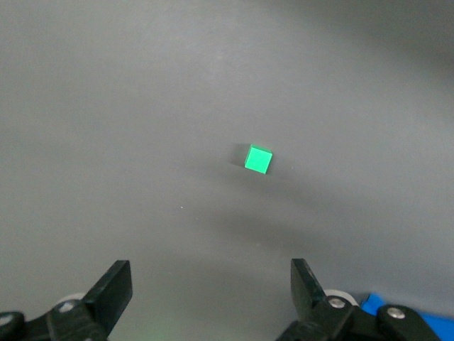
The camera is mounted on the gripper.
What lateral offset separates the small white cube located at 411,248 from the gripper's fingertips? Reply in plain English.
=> The camera can't see the small white cube from here.
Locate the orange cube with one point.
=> I'd need a view that shows the orange cube, and this one doesn't.
